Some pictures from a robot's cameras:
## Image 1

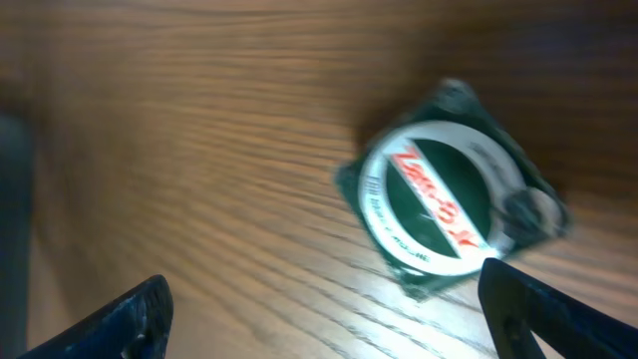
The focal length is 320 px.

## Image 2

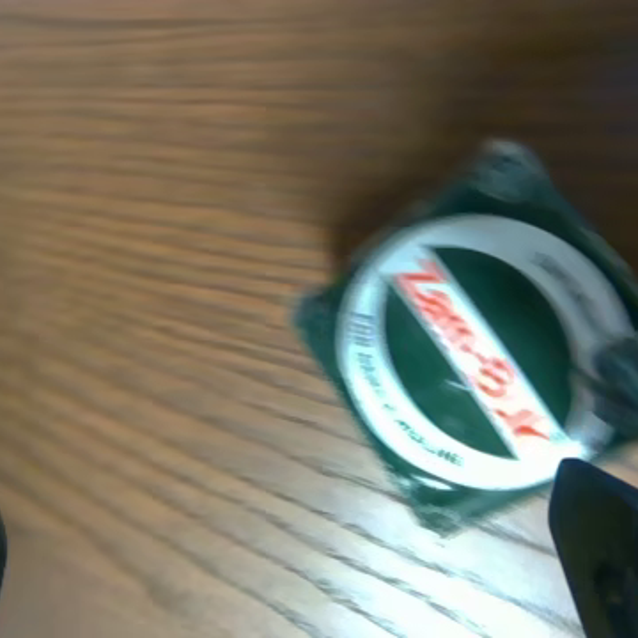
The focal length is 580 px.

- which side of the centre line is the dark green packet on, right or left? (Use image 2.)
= right
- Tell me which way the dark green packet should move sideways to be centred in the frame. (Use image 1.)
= left
